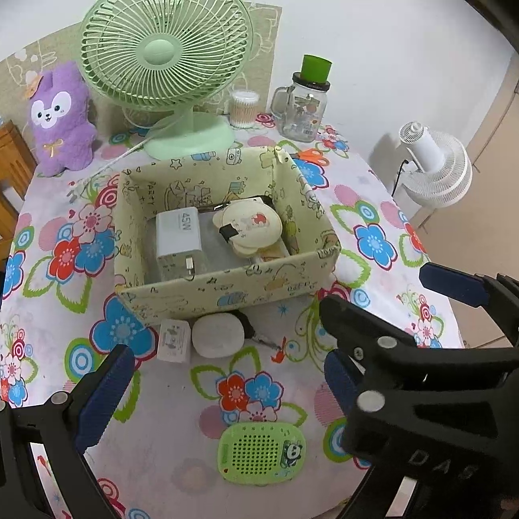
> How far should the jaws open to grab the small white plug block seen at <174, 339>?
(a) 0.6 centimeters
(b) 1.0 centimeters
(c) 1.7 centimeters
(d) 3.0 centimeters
(d)
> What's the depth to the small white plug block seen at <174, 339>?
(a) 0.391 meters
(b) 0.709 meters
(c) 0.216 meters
(c)
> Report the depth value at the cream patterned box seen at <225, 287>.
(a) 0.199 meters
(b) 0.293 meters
(a)
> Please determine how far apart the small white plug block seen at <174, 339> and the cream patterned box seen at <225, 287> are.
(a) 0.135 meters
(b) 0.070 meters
(b)
